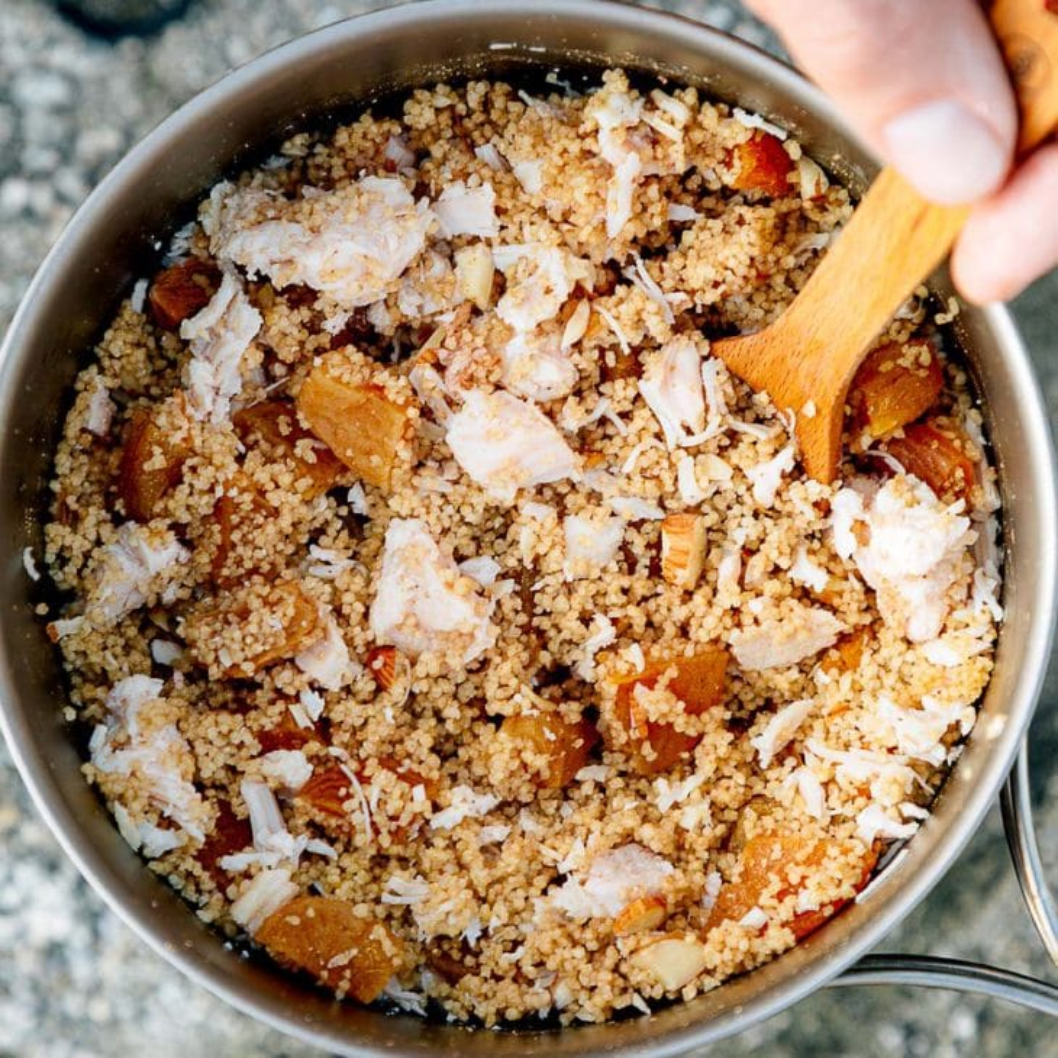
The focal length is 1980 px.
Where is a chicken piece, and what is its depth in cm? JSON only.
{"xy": [323, 235], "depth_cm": 28.1}
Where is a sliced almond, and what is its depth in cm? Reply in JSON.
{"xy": [671, 960], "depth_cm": 28.5}
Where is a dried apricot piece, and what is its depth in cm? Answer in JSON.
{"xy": [776, 867], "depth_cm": 28.6}
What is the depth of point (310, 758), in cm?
28.6
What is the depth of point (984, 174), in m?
0.24
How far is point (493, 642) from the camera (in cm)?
28.5
